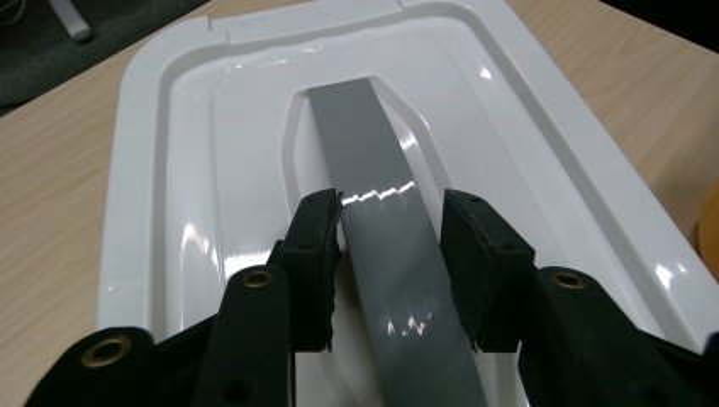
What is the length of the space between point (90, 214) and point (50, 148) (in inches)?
3.31

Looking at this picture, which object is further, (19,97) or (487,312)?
(19,97)

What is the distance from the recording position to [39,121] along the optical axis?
316 millimetres

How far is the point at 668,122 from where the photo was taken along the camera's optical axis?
0.968ft

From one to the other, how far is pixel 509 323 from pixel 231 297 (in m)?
0.057

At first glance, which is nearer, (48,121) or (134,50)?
(48,121)

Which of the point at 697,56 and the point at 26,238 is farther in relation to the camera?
the point at 697,56

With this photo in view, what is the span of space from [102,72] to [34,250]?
17.8 centimetres

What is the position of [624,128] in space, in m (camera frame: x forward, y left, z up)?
(0.294, -0.213, 0.061)

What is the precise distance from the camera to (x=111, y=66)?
346mm

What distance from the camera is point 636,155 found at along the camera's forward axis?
0.282 m

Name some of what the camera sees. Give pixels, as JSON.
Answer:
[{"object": "grey handle", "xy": [382, 223]}]

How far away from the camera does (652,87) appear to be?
313 mm

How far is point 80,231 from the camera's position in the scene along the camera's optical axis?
26.5 cm

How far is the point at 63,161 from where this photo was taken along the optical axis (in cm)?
29.5

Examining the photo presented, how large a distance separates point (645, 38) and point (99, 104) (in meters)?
0.501

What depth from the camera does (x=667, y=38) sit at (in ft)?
1.114

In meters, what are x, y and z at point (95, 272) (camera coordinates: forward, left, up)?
(0.250, 0.180, -0.047)
